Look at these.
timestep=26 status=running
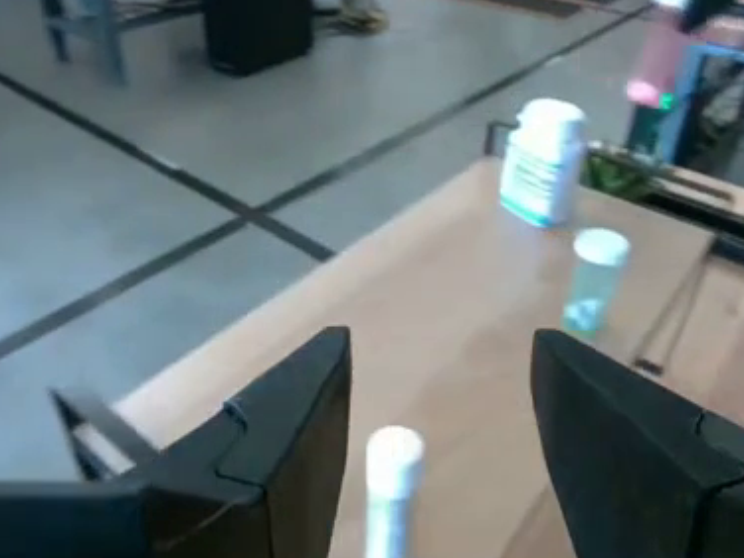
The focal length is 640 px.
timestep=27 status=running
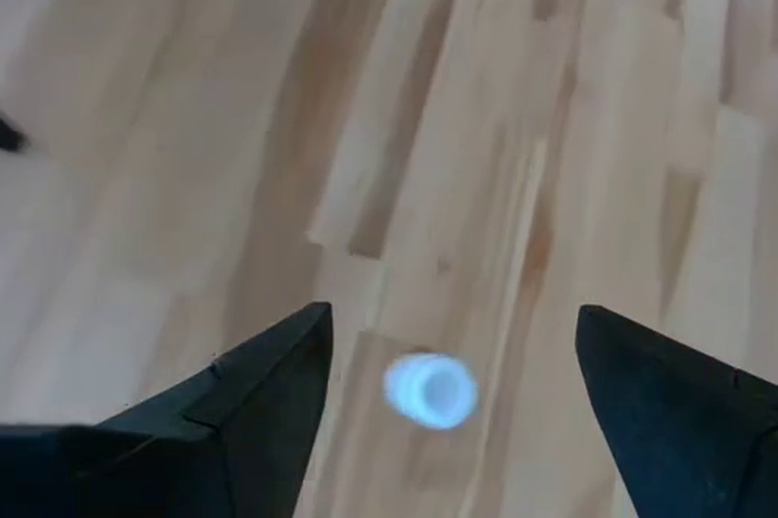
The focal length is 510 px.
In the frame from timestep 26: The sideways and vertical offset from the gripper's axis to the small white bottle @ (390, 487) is 11 mm left and 100 mm down.
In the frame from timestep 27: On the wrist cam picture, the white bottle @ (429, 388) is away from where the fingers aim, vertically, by 95 mm down.
